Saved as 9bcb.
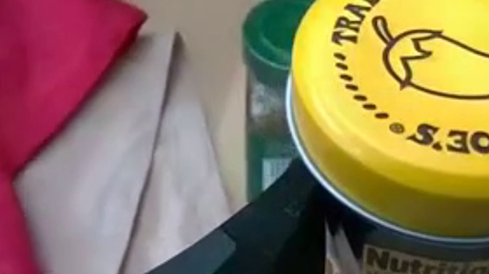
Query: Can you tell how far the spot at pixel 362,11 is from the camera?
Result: approx. 82 mm
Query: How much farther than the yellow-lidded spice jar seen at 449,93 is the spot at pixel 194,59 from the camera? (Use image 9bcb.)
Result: approx. 284 mm
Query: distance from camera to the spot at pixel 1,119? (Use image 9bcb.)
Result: approx. 307 mm
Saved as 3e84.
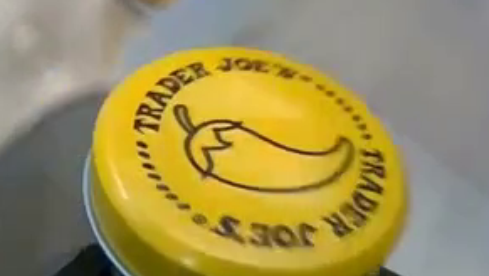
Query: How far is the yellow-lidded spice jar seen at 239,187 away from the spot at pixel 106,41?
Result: approx. 160 mm
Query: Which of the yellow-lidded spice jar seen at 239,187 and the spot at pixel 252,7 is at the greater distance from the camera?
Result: the spot at pixel 252,7
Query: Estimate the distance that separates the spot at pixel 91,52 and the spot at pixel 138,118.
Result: approx. 145 mm
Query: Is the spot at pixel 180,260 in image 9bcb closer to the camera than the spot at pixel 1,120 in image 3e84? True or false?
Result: true
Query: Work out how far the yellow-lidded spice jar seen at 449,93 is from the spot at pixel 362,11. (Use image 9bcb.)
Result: approx. 19 mm
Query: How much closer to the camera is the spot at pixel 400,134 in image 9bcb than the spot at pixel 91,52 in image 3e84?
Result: 144 mm
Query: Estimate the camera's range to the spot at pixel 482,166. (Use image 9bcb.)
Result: approx. 65 mm
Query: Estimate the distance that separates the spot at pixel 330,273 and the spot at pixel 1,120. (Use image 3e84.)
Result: approx. 156 mm
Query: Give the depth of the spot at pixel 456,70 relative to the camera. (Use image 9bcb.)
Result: approx. 73 mm
